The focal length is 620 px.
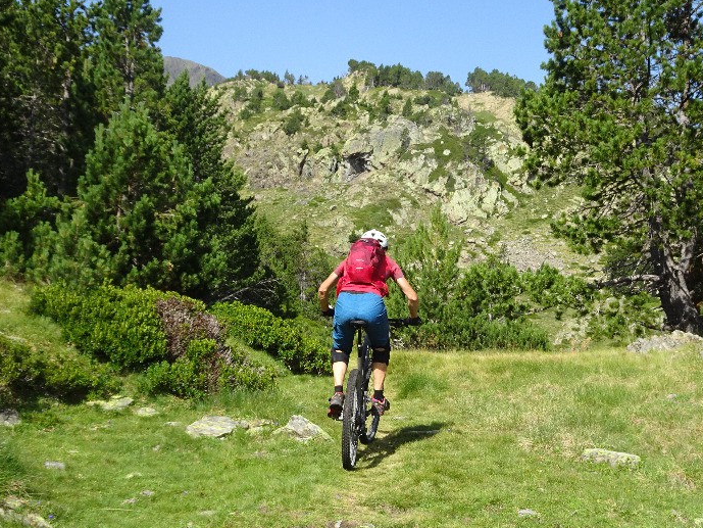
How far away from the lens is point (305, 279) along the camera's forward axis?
7671cm

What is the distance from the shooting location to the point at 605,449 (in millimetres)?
9411

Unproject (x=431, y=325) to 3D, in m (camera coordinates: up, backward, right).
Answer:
(-3.02, -30.25, 3.95)

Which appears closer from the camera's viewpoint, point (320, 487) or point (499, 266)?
point (320, 487)

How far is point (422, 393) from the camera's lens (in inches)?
581

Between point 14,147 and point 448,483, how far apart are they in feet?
80.1

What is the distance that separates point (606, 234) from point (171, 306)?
1655 cm

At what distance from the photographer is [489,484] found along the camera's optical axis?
8.21 metres

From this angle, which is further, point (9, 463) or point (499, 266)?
point (499, 266)

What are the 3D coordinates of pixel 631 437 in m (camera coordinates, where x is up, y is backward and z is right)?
(-2.98, -10.14, 4.80)

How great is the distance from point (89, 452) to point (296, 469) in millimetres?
3038

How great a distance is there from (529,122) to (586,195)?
391cm

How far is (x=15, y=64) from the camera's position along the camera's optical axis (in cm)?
2840

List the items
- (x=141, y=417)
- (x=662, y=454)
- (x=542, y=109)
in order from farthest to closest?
(x=542, y=109) > (x=141, y=417) > (x=662, y=454)

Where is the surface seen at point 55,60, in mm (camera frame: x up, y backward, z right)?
(9926, -32831, -14378)

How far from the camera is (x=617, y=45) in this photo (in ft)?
75.7

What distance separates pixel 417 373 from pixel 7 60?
786 inches

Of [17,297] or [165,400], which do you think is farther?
[17,297]

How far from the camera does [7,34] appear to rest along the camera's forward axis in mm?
26533

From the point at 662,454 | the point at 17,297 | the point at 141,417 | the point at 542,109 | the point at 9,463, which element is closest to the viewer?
the point at 9,463

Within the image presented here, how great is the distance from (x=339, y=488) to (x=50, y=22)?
32.4 m

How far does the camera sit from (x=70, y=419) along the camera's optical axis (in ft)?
36.0

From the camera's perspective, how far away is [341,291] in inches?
345
